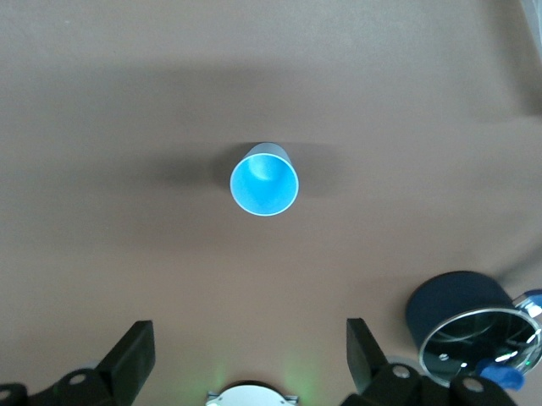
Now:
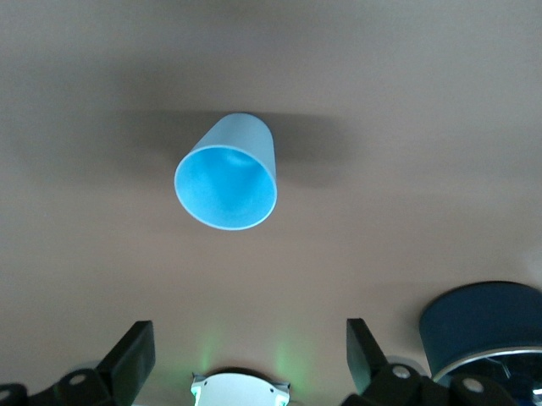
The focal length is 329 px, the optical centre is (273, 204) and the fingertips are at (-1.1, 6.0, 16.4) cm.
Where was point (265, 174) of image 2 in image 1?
[291, 176]
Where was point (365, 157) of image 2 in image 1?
[352, 173]
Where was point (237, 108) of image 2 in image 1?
[263, 140]
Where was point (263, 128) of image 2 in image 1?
[283, 151]
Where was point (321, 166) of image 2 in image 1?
[321, 180]
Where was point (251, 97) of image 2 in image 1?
[272, 132]
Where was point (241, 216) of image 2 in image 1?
[270, 208]
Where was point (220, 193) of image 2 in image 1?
[254, 195]
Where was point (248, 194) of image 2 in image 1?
[273, 196]
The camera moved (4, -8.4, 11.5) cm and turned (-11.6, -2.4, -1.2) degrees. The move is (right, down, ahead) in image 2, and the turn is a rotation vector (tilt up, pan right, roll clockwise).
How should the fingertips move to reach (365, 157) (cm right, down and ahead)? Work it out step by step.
Match in image 1: (352, 173)
Lens distortion: small
Corrected for the turn = (352, 173) rotated by (11.6, 2.4, 1.2) degrees = (372, 105)
Disparity in y = 105 - 157 = -52 px
Pixels from centre = 105 - 204 = -99 px
Depth = (focal length * move down - pixels from centre * move ahead) / disparity = (329 * (-8.4) - (-99) * 11.5) / (-52) = (-2763.6 - (-1138.5)) / (-52) = -1625.1 / (-52) = 31.3 cm
Right of the camera = (x - centre x) * depth / focal length = (365 - 273) * 31.3 / 329 = 8.8 cm
Down from the camera = (y - centre y) * depth / focal length = (157 - 204) * 31.3 / 329 = -4.5 cm
Offset = (right, down, depth) - fingertips = (8.8, -4.5, 31.3) - (-1.1, 6.0, 16.4) = (9.9, -10.5, 14.9) cm
Would the fingertips close on that exact spot? no
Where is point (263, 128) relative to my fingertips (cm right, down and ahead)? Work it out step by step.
Match in image 1: (283, 151)
Lens distortion: small
Corrected for the turn = (283, 151) rotated by (11.6, 2.4, 1.2) degrees = (300, 80)
Disparity in y = 80 - 128 = -48 px
Pixels from centre = 80 - 204 = -124 px
Depth = (focal length * move down - pixels from centre * move ahead) / disparity = (329 * (-8.4) - (-124) * 11.5) / (-48) = (-2763.6 - (-1426)) / (-48) = -1337.6 / (-48) = 27.9 cm
Right of the camera = (x - centre x) * depth / focal length = (263 - 273) * 27.9 / 329 = -0.8 cm
Down from the camera = (y - centre y) * depth / focal length = (128 - 204) * 27.9 / 329 = -6.4 cm
Offset = (right, down, depth) - fingertips = (-0.8, -6.4, 27.9) - (-1.1, 6.0, 16.4) = (0.3, -12.4, 11.5) cm
Would the fingertips close on that exact spot? no
